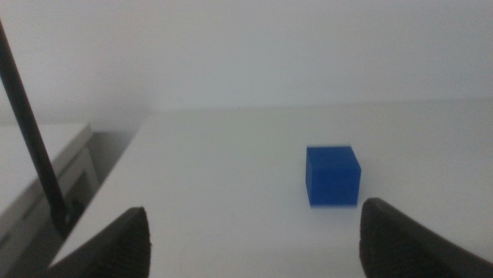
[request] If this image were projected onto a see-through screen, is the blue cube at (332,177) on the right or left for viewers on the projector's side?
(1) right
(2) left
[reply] 1
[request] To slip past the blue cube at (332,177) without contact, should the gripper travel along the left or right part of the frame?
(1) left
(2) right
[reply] 1
